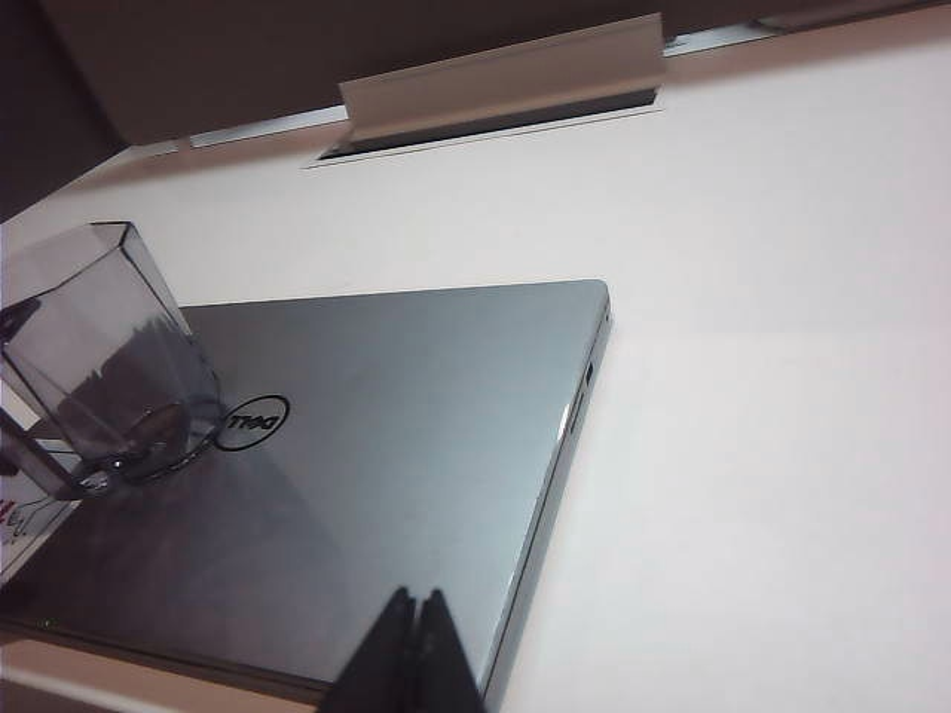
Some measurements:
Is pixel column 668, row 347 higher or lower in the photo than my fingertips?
higher
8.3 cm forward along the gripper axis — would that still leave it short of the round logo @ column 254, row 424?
yes
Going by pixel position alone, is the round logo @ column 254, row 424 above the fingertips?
yes
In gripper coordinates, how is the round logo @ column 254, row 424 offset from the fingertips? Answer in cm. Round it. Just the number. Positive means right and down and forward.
[-11, 12, 20]
